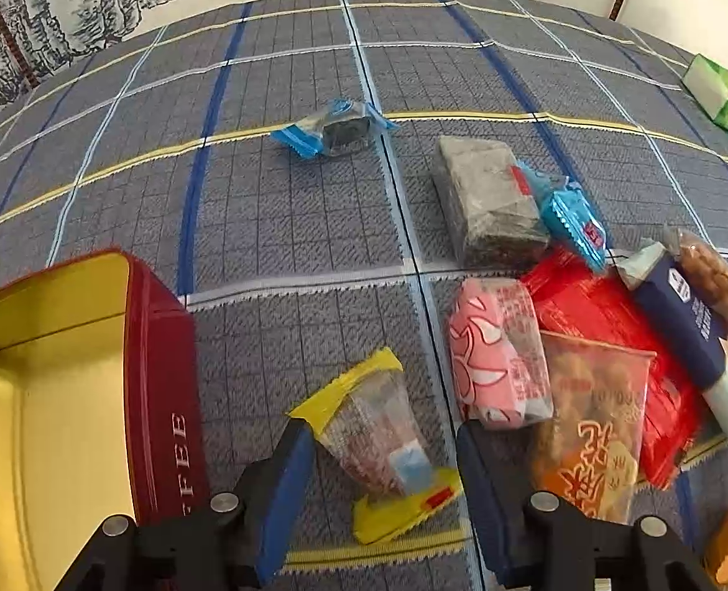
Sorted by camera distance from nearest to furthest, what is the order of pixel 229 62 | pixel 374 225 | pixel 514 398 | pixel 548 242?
pixel 514 398, pixel 548 242, pixel 374 225, pixel 229 62

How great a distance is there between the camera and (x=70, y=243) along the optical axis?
0.180 metres

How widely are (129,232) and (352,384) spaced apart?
153 millimetres

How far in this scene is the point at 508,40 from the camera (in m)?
0.274

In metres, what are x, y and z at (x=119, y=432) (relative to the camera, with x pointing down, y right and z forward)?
(0.056, -0.108, 0.134)

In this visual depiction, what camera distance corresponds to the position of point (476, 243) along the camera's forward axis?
0.477 feet

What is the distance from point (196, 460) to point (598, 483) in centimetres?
14.2

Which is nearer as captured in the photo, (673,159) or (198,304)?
(198,304)

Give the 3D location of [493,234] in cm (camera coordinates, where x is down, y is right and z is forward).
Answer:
(-2.4, 5.0, 14.1)

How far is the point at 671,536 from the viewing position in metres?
0.047

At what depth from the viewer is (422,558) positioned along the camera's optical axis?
0.111 meters

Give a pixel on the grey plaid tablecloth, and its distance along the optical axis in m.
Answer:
[291,220], 0.177 m

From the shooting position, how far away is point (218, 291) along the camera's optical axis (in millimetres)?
161

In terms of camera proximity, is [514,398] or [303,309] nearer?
[514,398]

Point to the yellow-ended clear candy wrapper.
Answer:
(384,450)

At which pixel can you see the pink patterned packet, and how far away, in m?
(496, 351), 0.114 m

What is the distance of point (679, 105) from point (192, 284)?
1.495ft

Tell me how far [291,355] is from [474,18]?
359mm

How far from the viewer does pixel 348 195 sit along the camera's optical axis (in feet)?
0.601

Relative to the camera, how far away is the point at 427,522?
0.385 ft
